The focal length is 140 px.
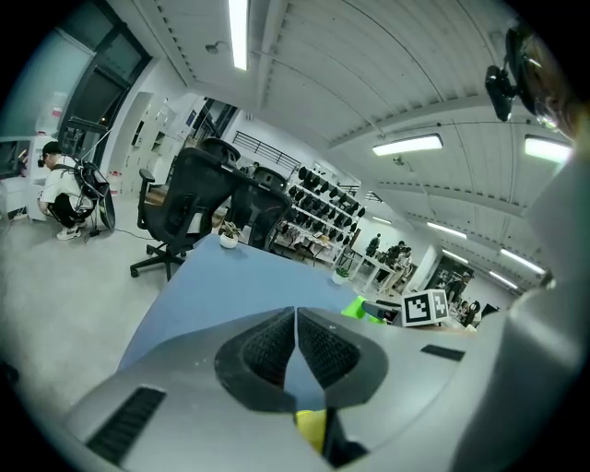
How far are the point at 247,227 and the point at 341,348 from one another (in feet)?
3.868

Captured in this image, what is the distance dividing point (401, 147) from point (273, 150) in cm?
612.3

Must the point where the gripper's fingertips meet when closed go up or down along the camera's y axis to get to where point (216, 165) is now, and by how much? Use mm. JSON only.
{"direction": "up", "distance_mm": 465}

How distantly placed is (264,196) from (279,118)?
9.638 feet

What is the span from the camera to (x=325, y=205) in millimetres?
2962

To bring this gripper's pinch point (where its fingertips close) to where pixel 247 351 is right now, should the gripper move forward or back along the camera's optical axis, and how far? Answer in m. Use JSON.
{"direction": "back", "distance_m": 0.051}

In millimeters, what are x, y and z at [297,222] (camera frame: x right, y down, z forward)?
(96, -343, 2988)

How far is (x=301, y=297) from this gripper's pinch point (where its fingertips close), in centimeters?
32.8

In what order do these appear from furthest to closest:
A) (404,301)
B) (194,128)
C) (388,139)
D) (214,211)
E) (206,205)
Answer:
(194,128) > (388,139) > (214,211) > (206,205) > (404,301)

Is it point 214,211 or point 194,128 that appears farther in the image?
point 194,128

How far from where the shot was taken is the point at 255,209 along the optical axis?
1.142 meters

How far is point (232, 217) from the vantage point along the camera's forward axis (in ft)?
3.817

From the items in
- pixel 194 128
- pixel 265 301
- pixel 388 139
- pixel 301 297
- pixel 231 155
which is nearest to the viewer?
pixel 265 301

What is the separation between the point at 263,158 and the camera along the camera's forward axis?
6.303 m

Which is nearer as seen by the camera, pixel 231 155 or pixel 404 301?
pixel 404 301

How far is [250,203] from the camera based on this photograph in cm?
110.7

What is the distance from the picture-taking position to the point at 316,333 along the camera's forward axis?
0.080 metres

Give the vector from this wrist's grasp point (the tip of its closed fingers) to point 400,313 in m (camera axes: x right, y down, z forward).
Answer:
(0.227, 0.111, 0.126)

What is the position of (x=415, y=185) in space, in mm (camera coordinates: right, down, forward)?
(2891, -1248, 2543)

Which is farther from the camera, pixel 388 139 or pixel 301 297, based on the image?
pixel 388 139

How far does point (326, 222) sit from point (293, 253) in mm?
1167

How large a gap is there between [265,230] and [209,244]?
83.3 cm

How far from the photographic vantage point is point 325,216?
3120 mm

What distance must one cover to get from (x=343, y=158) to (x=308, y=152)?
138.28 inches

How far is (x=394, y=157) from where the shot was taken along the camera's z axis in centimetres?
218.4

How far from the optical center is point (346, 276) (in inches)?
24.73

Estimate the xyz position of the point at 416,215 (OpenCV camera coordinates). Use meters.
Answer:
(4.072, -0.768, 3.679)
